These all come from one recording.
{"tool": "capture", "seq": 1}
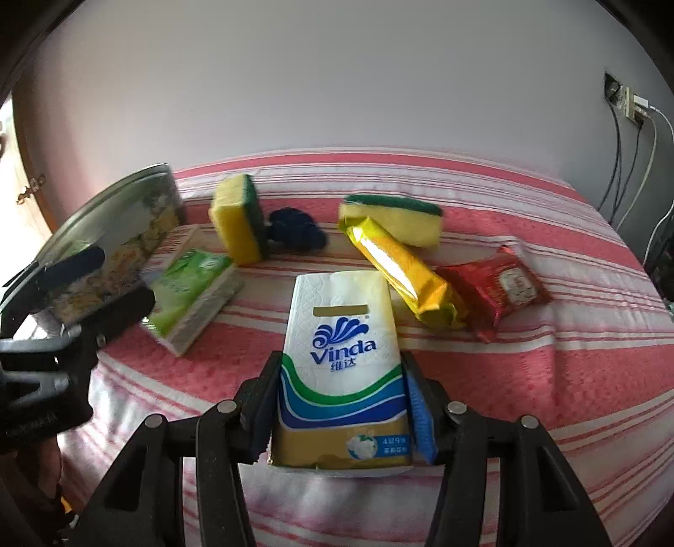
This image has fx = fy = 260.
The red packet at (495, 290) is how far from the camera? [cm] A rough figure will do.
about 12cm
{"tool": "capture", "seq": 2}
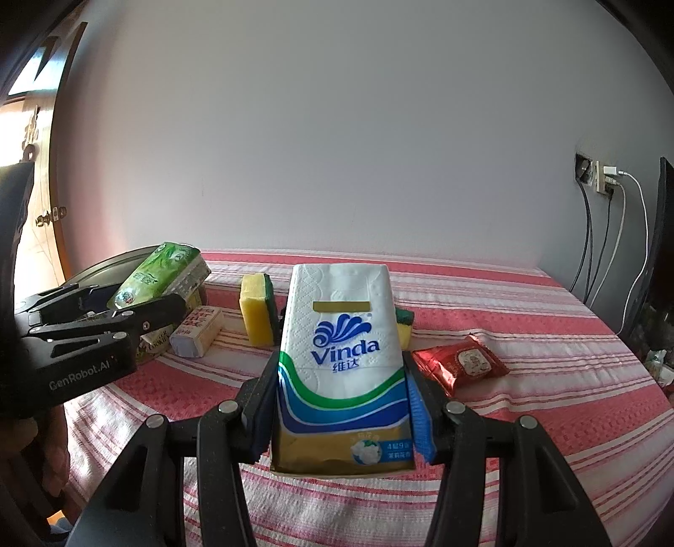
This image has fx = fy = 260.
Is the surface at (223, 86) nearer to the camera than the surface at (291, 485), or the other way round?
the surface at (291, 485)
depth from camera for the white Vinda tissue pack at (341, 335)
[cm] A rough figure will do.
about 11cm
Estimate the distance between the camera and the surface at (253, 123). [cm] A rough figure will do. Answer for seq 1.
about 38cm
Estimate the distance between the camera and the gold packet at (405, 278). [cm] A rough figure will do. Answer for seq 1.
about 13cm
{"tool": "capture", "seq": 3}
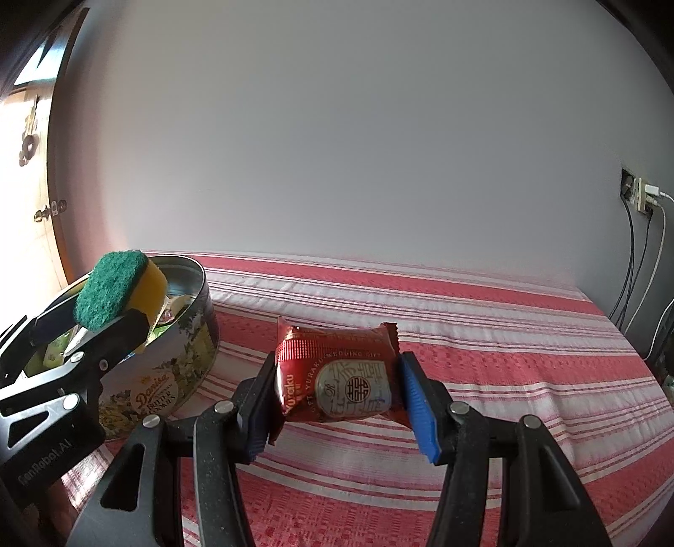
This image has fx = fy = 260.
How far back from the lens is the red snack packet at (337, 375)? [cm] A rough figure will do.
about 9cm
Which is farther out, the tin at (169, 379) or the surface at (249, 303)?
the surface at (249, 303)
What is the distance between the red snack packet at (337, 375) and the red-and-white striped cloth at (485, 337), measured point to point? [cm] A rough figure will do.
about 22cm
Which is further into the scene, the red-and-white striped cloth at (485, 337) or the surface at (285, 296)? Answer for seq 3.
the surface at (285, 296)
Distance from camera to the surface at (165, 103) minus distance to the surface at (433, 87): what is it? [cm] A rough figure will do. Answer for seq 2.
about 8cm
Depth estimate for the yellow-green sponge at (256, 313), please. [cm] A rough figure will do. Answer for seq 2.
about 21cm
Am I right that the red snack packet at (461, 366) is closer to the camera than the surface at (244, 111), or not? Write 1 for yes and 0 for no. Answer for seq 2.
1
